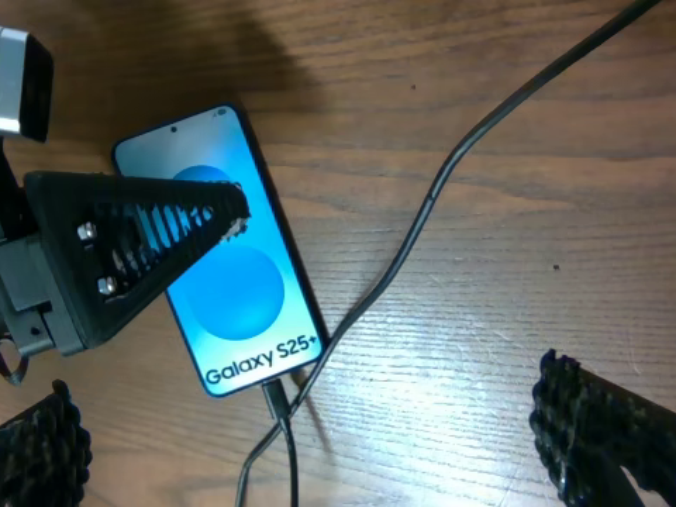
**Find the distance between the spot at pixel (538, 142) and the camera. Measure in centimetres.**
22.1 cm

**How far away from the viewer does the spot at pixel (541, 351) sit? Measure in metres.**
0.243 m

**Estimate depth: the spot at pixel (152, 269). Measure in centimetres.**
17.2 cm

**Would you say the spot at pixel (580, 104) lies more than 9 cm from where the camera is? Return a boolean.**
true

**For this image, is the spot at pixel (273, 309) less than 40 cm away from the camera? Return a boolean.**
true

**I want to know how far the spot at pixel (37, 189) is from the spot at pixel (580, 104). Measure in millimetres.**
224 mm

